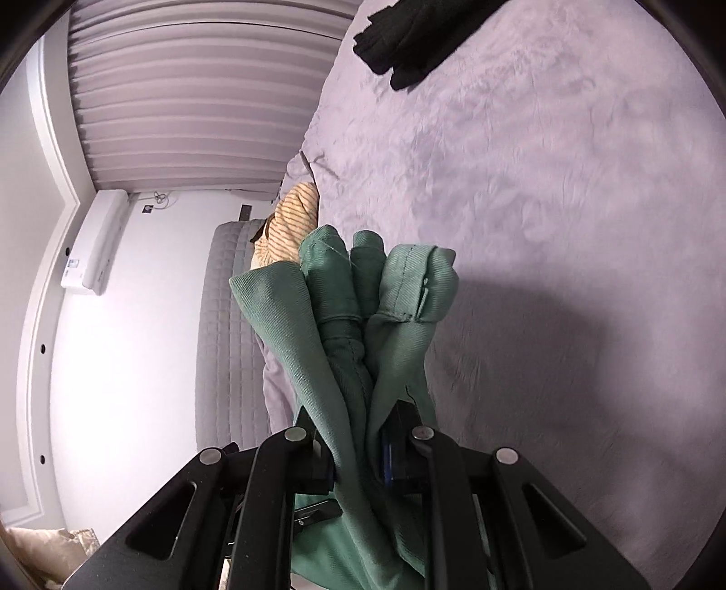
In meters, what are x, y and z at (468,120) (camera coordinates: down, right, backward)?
(-0.202, 0.121, -0.232)

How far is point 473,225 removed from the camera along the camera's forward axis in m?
0.251

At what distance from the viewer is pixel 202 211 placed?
194.6 centimetres

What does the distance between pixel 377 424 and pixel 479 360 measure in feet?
0.601

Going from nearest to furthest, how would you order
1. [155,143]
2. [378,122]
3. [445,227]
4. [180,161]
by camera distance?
1. [445,227]
2. [378,122]
3. [155,143]
4. [180,161]

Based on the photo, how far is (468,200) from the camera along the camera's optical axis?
10.05 inches

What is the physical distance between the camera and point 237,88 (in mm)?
1173

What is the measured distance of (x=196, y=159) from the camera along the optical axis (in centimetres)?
163.7

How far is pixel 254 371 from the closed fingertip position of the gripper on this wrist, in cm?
144.2

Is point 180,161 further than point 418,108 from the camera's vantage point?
Yes

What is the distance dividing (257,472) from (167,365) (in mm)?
1905

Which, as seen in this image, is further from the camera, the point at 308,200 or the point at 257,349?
the point at 257,349

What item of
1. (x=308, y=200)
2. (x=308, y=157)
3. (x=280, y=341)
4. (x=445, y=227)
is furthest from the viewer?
(x=308, y=157)

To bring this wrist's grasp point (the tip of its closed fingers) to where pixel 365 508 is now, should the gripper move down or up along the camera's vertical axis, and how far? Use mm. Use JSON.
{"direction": "down", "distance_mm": 36}

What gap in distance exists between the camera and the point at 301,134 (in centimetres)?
161.5

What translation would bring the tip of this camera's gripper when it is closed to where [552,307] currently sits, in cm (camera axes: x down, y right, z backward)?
(-3.8, 14.5, -4.1)

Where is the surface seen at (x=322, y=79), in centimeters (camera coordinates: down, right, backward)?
(-134.6, -19.5, -121.7)

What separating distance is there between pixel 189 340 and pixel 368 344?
6.150ft

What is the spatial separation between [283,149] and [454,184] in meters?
1.876

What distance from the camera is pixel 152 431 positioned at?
1.320 meters

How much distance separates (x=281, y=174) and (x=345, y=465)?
7.479 ft

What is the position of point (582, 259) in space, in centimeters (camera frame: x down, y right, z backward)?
(-3.5, 15.8, -14.5)

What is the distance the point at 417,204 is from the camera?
340 mm

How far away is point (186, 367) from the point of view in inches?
60.94

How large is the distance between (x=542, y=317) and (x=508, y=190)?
0.115 metres

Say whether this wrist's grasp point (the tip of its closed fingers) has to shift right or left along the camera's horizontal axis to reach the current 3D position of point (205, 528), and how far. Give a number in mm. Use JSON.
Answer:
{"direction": "left", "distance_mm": 36}

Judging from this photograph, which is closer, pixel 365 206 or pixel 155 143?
pixel 365 206
